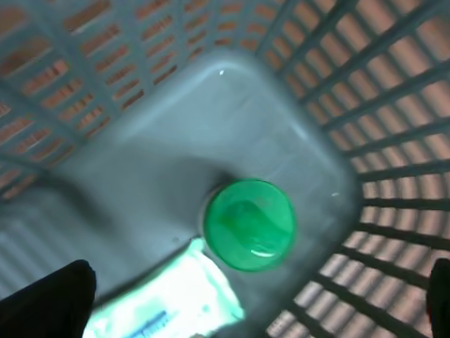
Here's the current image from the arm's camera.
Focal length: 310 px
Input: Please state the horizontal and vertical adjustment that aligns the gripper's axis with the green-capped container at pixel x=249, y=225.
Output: left: 0.001 m; down: 0.035 m
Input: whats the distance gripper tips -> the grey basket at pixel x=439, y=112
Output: approx. 0.184 m
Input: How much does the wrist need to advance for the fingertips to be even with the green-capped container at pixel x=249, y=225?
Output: approx. 0.074 m
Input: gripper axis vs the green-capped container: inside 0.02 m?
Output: no
